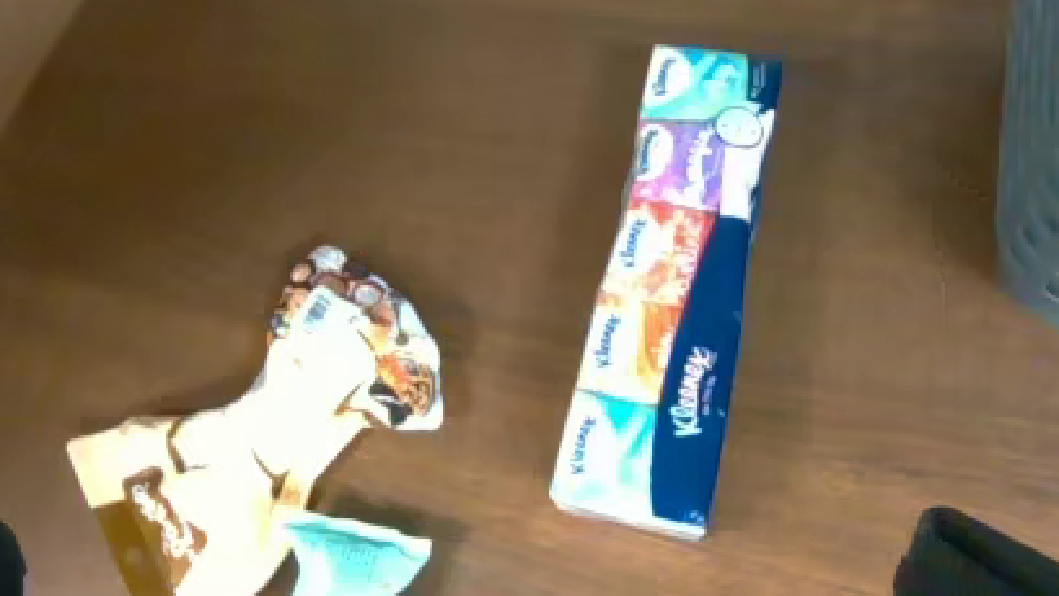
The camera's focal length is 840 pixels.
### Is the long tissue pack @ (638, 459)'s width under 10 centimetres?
yes

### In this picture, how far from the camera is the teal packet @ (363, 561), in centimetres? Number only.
43

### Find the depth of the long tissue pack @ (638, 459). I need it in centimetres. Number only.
39

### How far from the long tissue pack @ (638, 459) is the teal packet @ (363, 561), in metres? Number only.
0.15

